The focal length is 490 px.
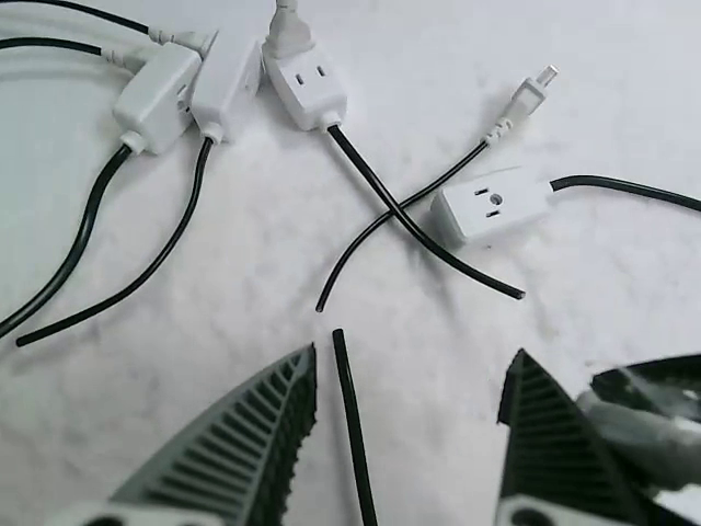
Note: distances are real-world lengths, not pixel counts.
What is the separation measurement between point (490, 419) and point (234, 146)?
0.179 meters

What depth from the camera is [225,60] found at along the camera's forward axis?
0.238 meters

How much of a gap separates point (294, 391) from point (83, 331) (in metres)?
0.157

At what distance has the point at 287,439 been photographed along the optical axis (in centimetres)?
9.7

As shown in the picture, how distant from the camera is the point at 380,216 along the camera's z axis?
0.240 m

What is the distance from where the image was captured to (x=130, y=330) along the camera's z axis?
0.221 meters

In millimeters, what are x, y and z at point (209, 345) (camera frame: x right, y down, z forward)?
(-63, 36, 220)

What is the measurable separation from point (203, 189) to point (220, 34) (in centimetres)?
7.6

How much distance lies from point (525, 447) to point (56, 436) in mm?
196

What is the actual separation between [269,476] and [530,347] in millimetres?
166

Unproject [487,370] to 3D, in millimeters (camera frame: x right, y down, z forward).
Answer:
(60, 47, 219)

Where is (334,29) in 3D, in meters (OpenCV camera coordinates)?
(-0.010, -0.134, 0.282)

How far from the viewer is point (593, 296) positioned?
231 millimetres

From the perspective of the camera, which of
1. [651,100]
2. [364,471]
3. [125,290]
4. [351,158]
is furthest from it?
[651,100]

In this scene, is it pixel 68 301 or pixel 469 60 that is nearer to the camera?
pixel 68 301

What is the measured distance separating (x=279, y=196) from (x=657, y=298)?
7.31 inches

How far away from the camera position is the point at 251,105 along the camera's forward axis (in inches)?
10.19

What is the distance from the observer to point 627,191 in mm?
250

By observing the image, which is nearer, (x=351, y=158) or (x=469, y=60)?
(x=351, y=158)

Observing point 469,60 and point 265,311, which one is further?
point 469,60

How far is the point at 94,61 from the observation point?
271 mm

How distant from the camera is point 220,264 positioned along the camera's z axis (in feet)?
0.764

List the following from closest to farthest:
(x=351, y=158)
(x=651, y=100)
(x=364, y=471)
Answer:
(x=364, y=471) < (x=351, y=158) < (x=651, y=100)
